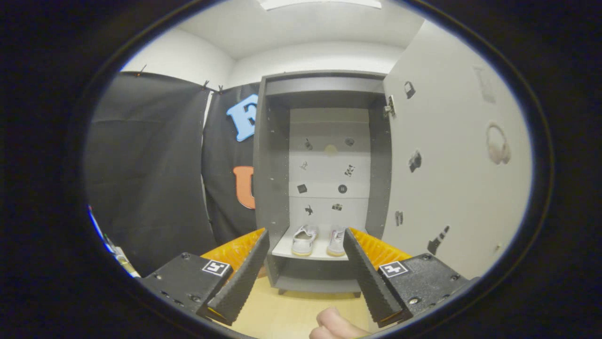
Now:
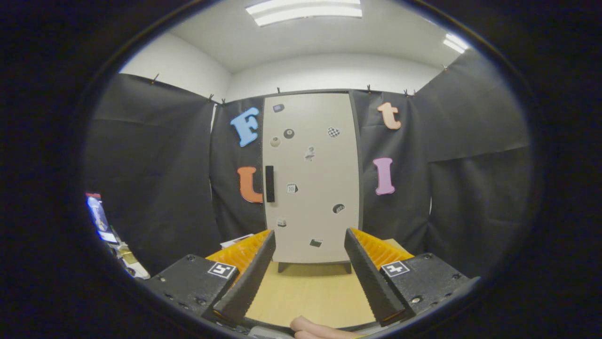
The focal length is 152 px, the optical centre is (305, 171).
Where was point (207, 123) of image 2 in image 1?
[200, 114]
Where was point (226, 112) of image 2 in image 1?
[223, 100]
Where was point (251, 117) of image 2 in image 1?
[251, 106]
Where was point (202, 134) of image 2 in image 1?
[194, 127]
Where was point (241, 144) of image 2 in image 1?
[239, 138]
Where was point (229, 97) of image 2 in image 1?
[228, 83]
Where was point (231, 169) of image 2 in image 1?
[226, 168]
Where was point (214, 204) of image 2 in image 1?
[208, 208]
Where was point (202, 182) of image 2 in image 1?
[193, 184]
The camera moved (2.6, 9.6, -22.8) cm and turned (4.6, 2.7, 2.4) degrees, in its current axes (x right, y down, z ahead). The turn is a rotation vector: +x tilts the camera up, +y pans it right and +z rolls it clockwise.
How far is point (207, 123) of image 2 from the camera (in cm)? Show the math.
In image 1: (200, 114)
Lens distortion: too large to triangulate
Depth by eye ≈ 105.9 cm
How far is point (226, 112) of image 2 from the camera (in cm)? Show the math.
In image 1: (223, 100)
Lens distortion: too large to triangulate
Depth by eye ≈ 118.2 cm
